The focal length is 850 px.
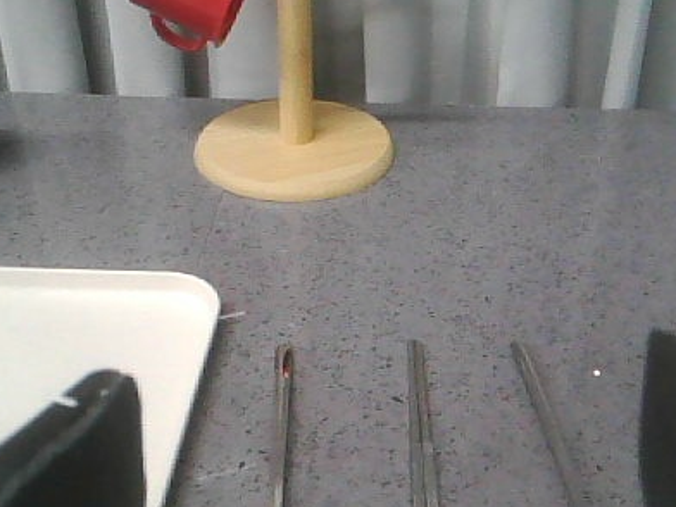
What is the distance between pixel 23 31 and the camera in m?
0.719

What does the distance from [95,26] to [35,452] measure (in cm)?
69.9

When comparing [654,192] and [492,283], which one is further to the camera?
[654,192]

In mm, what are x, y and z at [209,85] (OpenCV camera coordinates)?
(-111, -146, 734)

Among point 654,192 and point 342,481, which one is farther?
point 654,192

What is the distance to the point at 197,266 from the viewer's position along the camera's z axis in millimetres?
520

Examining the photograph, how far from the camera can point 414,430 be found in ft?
1.341

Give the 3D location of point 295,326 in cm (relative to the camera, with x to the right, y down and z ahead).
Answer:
(-2.3, 4.0, 47.3)

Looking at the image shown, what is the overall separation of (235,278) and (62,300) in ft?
0.314

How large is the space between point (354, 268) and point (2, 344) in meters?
0.197

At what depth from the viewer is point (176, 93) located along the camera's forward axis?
0.736 meters

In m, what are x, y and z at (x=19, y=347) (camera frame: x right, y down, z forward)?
(-0.165, 0.048, 0.457)

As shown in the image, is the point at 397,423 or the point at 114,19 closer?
the point at 397,423

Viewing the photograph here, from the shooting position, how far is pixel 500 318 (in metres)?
0.479

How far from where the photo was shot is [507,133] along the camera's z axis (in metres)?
0.670

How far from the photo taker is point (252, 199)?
0.585 metres

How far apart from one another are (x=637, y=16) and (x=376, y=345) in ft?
1.252

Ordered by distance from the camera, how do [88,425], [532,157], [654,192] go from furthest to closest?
[532,157], [654,192], [88,425]

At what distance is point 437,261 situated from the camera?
523 mm

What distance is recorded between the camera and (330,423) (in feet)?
1.357

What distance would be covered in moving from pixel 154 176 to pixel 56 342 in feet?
0.590

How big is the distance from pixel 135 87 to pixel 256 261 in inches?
11.46

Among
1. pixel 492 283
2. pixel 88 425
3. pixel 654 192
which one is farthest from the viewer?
pixel 654 192
